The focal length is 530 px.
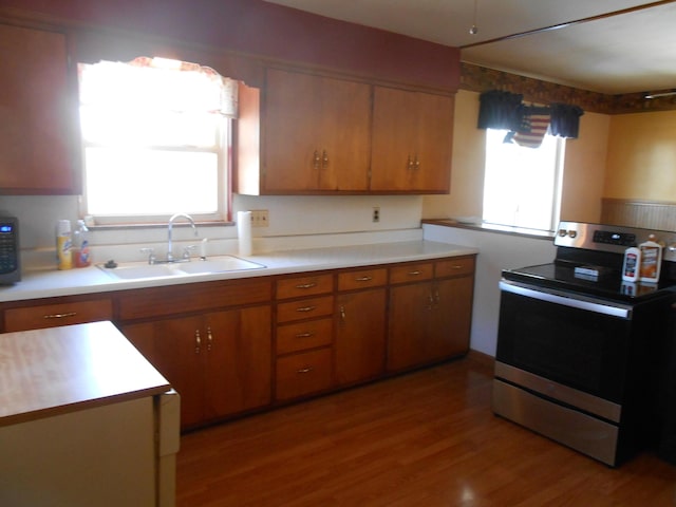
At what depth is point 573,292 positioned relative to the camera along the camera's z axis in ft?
8.71

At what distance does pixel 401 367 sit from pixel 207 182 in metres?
1.75

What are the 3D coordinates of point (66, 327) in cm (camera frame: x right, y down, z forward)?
(-92, 25, 180)

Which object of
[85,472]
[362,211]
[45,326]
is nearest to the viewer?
[85,472]

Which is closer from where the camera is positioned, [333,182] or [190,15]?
[190,15]

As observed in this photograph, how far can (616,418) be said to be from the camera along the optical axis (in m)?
2.52

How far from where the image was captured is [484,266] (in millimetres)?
3836

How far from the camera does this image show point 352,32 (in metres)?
3.36

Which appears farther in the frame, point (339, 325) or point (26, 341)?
point (339, 325)

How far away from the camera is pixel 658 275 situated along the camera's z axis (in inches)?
108

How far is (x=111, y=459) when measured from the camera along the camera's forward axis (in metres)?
1.31

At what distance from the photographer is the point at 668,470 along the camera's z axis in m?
2.56

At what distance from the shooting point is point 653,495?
2.35 metres

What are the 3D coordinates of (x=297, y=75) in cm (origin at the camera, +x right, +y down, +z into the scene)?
(-24, -106, 315)

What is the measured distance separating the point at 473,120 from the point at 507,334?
2.30 meters

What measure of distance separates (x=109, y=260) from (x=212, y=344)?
759mm

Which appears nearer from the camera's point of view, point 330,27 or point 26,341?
point 26,341

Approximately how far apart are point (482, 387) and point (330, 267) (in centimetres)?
133

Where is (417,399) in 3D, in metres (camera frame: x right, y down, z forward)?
(0.49, 0.90, 3.26)

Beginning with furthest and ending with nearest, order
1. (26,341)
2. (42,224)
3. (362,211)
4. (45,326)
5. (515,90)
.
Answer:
1. (515,90)
2. (362,211)
3. (42,224)
4. (45,326)
5. (26,341)

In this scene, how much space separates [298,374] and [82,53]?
78.3 inches

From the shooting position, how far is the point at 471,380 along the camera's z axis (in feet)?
11.7

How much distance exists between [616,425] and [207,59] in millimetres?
2752
